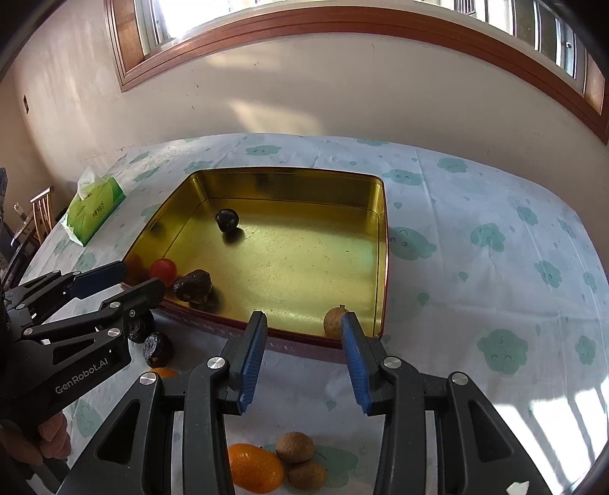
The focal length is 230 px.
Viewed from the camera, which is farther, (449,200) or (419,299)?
(449,200)

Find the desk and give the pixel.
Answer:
(582,403)

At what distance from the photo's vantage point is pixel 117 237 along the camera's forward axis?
28.3 cm

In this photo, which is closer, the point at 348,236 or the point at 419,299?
the point at 419,299

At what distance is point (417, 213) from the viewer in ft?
0.845

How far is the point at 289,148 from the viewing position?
383 millimetres

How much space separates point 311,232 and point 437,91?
1.425 ft

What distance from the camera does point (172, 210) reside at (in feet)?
0.801

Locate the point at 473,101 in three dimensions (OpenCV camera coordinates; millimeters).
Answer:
(366, -337, 317)

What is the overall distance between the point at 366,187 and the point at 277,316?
160mm

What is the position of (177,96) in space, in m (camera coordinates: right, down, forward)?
(-0.377, -0.489, 0.504)

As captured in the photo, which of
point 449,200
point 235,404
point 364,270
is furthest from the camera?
point 449,200

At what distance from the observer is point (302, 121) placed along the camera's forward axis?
0.505 m

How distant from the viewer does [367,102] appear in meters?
0.420

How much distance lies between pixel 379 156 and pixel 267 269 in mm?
273

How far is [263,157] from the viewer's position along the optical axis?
1.214ft

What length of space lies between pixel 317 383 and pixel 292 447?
5.4 centimetres

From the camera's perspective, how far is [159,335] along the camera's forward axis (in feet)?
0.534
